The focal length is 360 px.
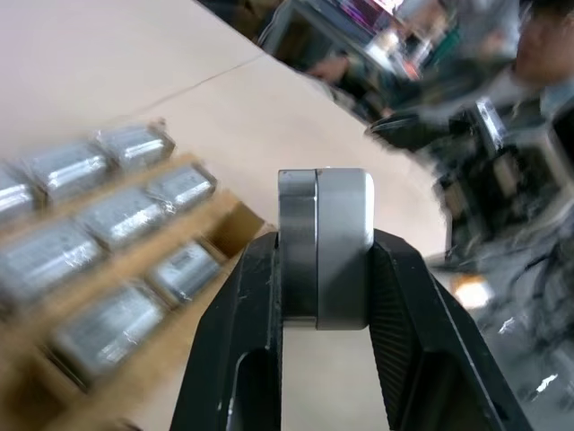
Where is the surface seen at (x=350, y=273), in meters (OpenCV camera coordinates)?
(0.015, 0.013, 0.085)

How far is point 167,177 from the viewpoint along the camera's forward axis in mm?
231

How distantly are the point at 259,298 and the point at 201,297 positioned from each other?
0.137 m

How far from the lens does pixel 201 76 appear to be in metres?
0.443

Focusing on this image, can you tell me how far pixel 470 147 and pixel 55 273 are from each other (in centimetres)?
22.7

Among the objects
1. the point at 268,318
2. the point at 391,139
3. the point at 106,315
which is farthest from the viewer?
the point at 391,139

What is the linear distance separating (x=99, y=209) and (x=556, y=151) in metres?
0.238

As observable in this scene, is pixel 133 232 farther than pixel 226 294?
Yes

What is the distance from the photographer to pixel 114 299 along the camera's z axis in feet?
0.529

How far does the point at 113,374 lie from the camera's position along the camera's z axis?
0.147 meters

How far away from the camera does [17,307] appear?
15.2cm

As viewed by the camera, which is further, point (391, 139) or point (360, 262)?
point (391, 139)

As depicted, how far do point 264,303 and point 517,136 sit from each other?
0.617ft

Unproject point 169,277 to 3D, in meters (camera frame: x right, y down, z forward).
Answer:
(-0.061, 0.030, 0.185)

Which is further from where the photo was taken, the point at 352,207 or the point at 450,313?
the point at 352,207

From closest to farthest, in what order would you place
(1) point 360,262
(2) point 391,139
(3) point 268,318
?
(3) point 268,318, (1) point 360,262, (2) point 391,139

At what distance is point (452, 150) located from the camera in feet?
0.695

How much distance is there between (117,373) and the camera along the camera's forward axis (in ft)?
0.486

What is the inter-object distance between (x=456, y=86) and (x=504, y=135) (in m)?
0.858

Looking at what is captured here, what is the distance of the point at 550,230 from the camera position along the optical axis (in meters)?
0.185

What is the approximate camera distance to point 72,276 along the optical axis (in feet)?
0.548

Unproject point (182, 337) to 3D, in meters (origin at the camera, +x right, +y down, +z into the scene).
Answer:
(-0.052, 0.059, 0.176)

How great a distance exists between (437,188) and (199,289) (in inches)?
6.34
